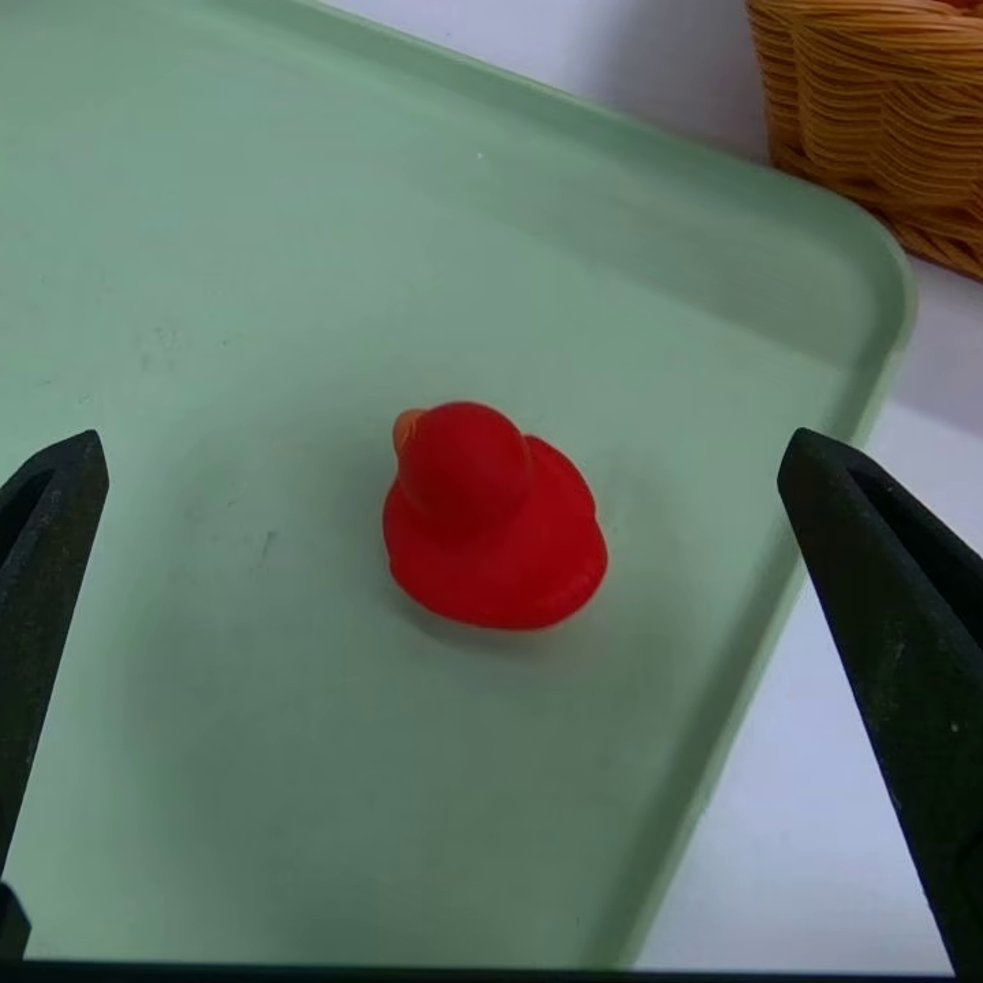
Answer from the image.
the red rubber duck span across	4.6 cm.
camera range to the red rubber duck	17.8 cm.
